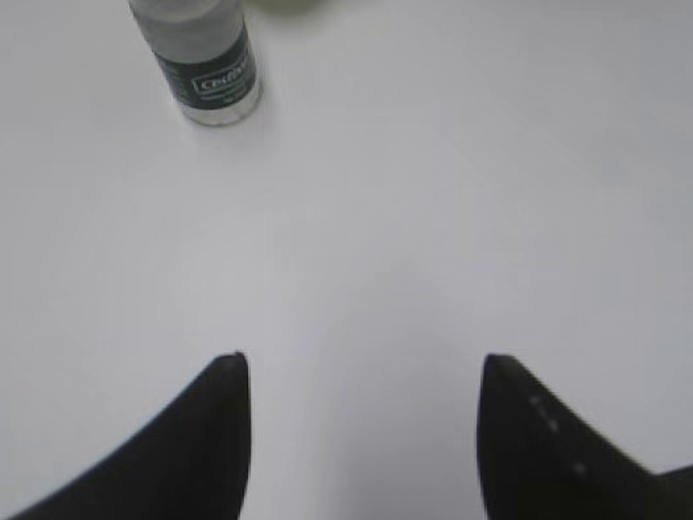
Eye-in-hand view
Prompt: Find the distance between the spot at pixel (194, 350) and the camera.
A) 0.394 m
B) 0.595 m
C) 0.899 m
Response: A

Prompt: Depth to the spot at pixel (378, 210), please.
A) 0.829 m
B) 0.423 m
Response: B

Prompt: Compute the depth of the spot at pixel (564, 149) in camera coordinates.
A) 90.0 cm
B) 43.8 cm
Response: B

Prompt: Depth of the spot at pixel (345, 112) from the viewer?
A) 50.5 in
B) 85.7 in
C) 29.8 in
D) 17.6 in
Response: D

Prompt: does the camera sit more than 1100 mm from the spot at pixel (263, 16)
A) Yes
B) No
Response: B

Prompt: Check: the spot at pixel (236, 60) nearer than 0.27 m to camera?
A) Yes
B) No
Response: B

